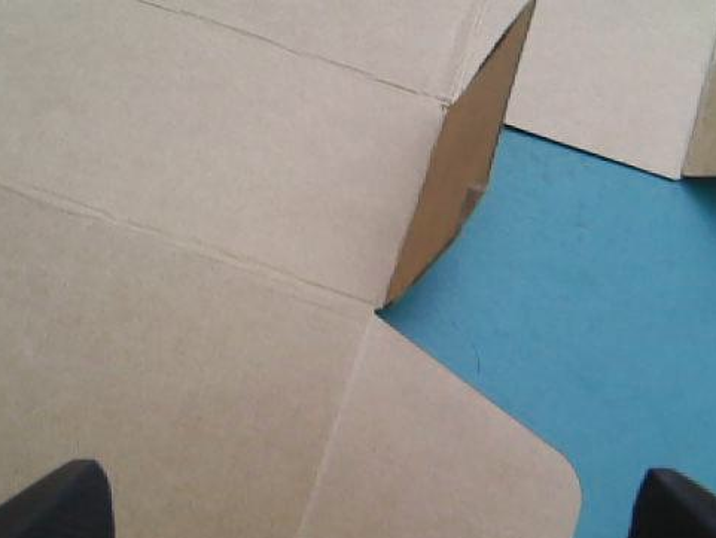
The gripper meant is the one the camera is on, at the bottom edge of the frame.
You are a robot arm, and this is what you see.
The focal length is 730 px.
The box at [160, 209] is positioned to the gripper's left.
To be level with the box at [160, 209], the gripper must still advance 7.9 in.
